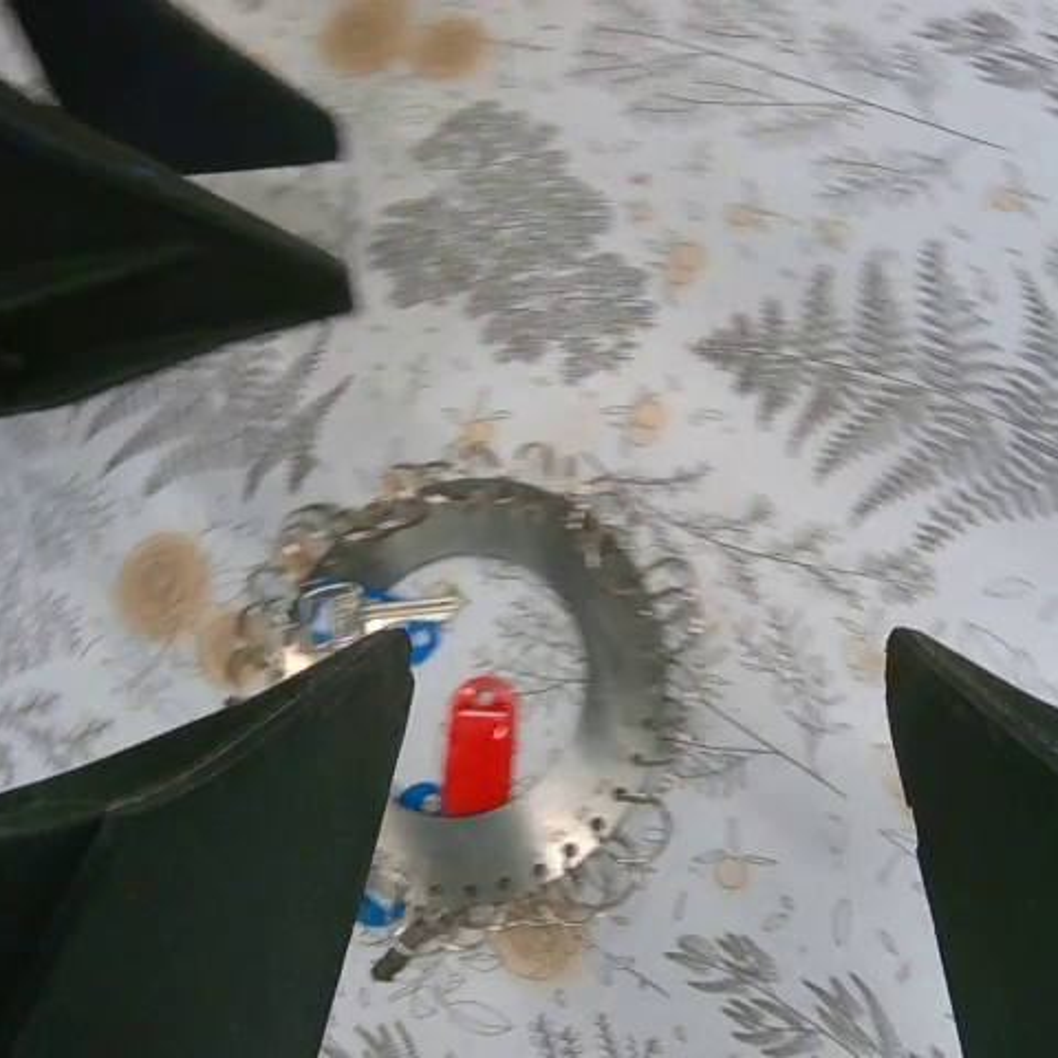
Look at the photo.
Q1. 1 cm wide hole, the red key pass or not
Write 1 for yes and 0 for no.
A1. 0

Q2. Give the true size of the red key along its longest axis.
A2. 4.4 cm

